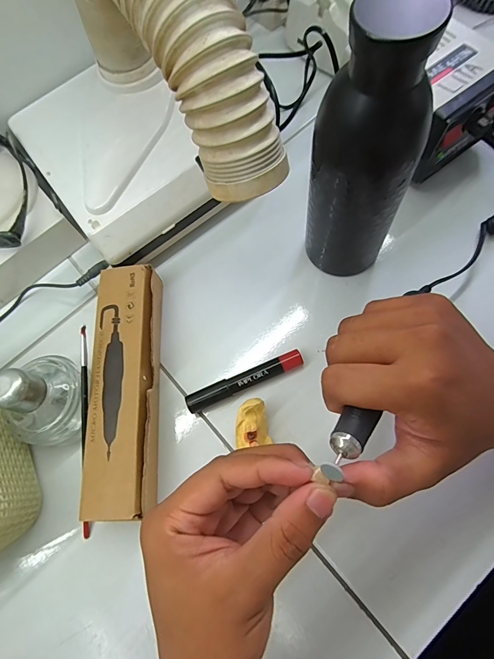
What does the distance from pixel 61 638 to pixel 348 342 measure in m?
0.32

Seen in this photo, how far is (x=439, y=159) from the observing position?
1.166 ft

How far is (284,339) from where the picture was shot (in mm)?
337

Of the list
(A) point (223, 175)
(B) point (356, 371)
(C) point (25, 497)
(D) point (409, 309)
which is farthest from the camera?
(C) point (25, 497)

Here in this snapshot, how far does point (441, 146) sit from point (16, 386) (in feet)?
1.34

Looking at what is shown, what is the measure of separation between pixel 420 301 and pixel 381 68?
125 millimetres

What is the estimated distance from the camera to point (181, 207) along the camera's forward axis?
1.135ft

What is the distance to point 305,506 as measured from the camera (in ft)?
0.56

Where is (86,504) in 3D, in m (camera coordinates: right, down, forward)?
(-0.122, 0.133, 0.280)

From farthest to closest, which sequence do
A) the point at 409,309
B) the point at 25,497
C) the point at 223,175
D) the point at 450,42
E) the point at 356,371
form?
the point at 450,42
the point at 25,497
the point at 223,175
the point at 409,309
the point at 356,371

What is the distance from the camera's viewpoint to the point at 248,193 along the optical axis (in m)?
0.26

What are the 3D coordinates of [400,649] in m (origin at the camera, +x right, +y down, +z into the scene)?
(0.110, 0.230, 0.264)

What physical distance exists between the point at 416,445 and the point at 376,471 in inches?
1.21

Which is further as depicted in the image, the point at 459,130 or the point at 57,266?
the point at 57,266

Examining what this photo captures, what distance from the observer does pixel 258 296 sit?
0.36 metres

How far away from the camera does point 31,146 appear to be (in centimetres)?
37.0

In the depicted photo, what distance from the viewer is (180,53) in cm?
21.2

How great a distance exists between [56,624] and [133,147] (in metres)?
0.41

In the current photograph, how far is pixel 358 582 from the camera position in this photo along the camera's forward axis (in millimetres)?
279

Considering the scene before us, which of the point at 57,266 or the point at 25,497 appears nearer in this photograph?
the point at 25,497

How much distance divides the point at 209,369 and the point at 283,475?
18.4 cm

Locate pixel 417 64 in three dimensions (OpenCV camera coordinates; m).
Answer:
(0.089, -0.139, 0.192)
